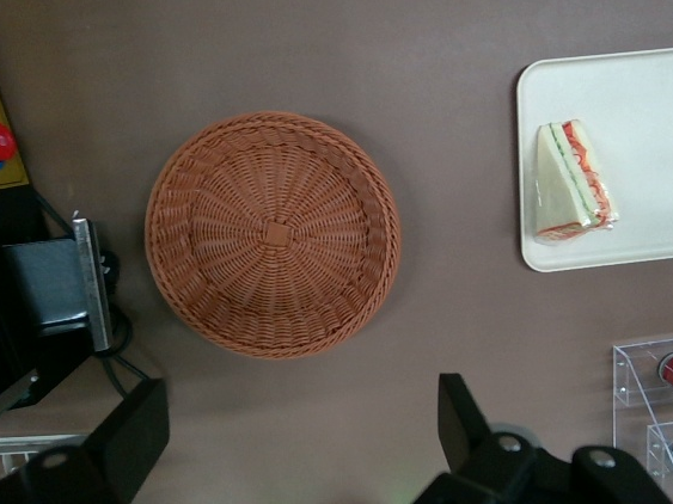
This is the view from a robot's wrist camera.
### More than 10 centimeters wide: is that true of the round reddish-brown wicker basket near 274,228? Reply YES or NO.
YES

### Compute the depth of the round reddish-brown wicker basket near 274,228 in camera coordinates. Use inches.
22.5 inches

